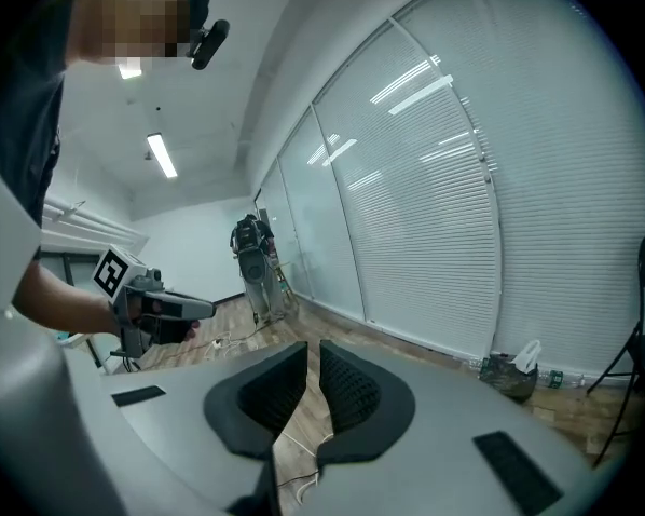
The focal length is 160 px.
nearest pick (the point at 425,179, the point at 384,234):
The point at 425,179
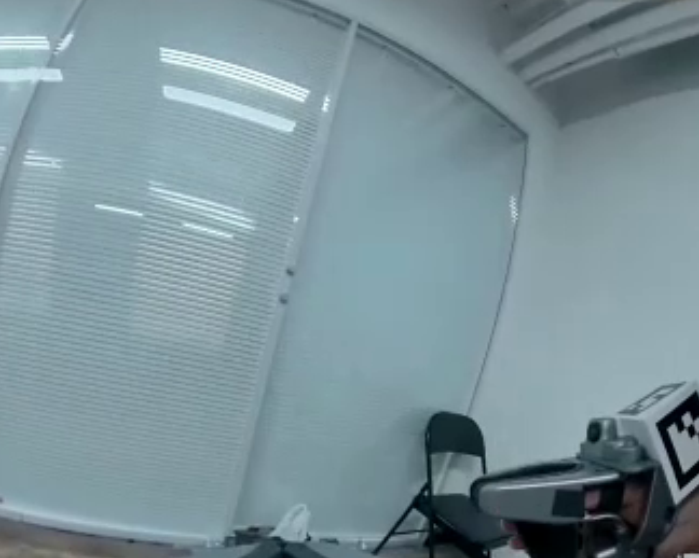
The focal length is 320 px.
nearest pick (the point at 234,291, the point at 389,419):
The point at 234,291
